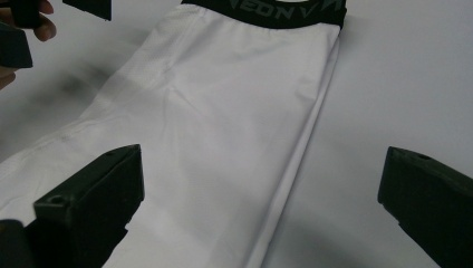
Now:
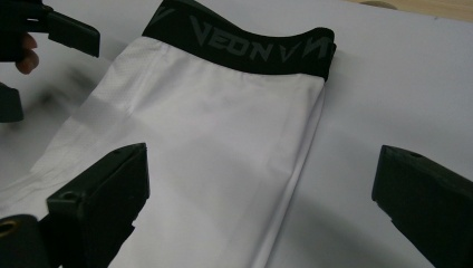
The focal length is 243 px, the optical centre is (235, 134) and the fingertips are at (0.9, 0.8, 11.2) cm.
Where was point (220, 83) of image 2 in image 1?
[250, 38]
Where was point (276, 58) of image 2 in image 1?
[298, 16]
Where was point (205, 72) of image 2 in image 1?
[237, 29]
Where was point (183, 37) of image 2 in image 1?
[218, 2]
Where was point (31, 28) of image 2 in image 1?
out of view
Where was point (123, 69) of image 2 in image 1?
[165, 29]
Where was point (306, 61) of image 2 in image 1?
[324, 14]
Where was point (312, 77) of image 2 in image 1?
[330, 25]
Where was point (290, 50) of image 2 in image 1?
[310, 9]
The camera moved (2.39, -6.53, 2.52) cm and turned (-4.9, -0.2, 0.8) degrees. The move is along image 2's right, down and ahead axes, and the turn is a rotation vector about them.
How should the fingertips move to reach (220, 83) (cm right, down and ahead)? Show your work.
Same point in image 1: (250, 38)
Lens distortion: small
Corrected for the turn = (250, 38) rotated by (4.9, 0.2, -0.8) degrees = (250, 13)
Disparity in y = 13 - 83 = -70 px
Pixels from centre = 13 - 134 = -121 px
Depth = (focal length * move down - pixels from centre * move ahead) / disparity = (243 * (-6.53) - (-121) * 2.52) / (-70) = (-1586.79 - (-304.92)) / (-70) = -1281.87 / (-70) = 18.3 cm
Right of the camera = (x - centre x) * depth / focal length = (220 - 235) * 18.3 / 243 = -1.1 cm
Down from the camera = (y - centre y) * depth / focal length = (83 - 134) * 18.3 / 243 = -3.8 cm
From the fingertips = (right, down, depth) - fingertips = (-1.1, -3.8, 18.3) - (0.9, 0.8, 11.2) = (-2.0, -4.6, 7.1) cm
Between the fingers? no
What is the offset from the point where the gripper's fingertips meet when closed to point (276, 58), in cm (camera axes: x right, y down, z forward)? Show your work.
Same point in image 1: (298, 16)
Lens distortion: small
Corrected for the turn = (298, 16) rotated by (4.9, 0.2, -0.8) degrees = (300, -12)
Disparity in y = -12 - 58 = -70 px
Pixels from centre = -12 - 134 = -146 px
Depth = (focal length * move down - pixels from centre * move ahead) / disparity = (243 * (-6.53) - (-146) * 2.52) / (-70) = (-1586.79 - (-367.92)) / (-70) = -1218.87 / (-70) = 17.4 cm
Right of the camera = (x - centre x) * depth / focal length = (276 - 235) * 17.4 / 243 = 2.9 cm
Down from the camera = (y - centre y) * depth / focal length = (58 - 134) * 17.4 / 243 = -5.4 cm
From the fingertips = (right, down, depth) - fingertips = (2.9, -5.4, 17.4) - (0.9, 0.8, 11.2) = (2.0, -6.2, 6.2) cm
Between the fingers? no
